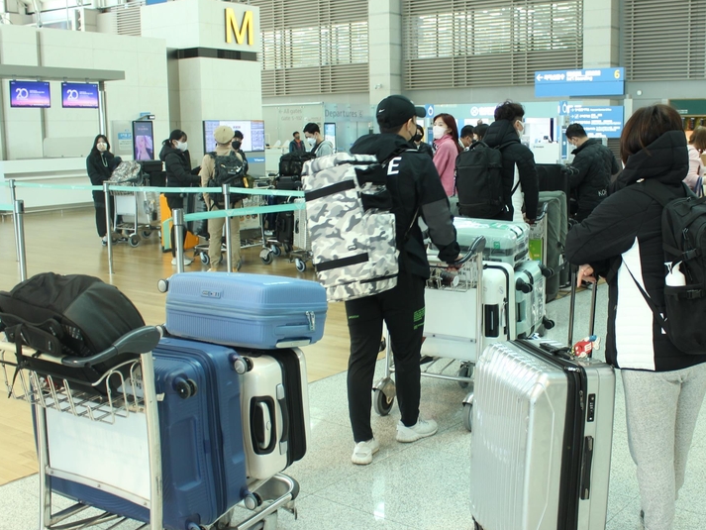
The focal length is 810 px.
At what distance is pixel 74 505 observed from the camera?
2608mm

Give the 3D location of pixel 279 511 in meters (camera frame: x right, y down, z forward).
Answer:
(-0.27, 0.93, 3.09)

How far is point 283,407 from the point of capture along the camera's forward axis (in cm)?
264

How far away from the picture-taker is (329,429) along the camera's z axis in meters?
3.97

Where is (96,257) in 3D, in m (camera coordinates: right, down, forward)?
(-3.16, -0.10, 10.27)

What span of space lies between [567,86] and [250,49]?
24.3 feet

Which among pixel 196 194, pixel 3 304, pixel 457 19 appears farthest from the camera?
pixel 457 19

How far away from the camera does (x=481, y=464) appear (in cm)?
269

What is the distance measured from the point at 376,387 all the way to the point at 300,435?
149 centimetres

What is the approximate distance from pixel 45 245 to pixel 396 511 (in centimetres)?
951

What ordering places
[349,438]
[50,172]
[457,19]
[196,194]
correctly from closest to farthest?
1. [349,438]
2. [196,194]
3. [50,172]
4. [457,19]

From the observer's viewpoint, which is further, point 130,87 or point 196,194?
point 130,87

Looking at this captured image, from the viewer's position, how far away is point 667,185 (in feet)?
8.14

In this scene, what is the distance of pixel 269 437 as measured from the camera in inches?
103

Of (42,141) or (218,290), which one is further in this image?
(42,141)

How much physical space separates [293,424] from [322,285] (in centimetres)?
52

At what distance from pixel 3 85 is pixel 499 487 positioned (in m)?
16.9

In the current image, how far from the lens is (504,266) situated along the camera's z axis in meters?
4.01

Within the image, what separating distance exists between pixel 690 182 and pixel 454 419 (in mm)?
4673

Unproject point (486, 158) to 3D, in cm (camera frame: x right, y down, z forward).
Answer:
(94, -75, 562)

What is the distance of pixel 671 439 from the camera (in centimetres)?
252

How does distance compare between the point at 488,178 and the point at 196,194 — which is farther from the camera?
the point at 196,194

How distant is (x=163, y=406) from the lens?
2.36 m
